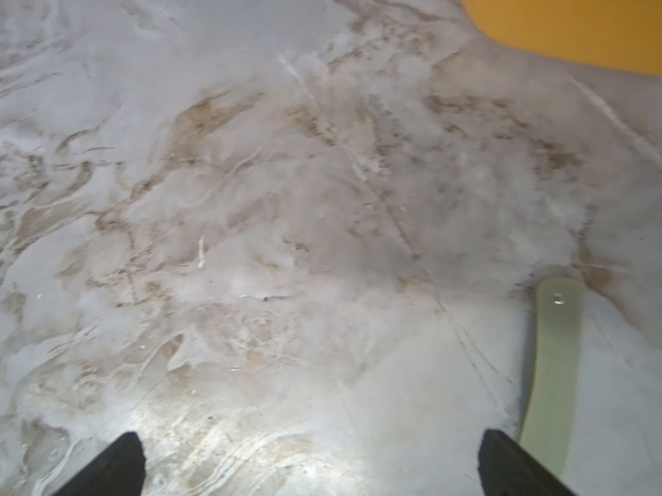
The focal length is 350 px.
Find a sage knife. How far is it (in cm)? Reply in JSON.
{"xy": [555, 363], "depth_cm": 17.2}
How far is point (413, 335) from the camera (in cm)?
18.8
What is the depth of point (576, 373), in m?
0.171
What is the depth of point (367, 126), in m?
0.195
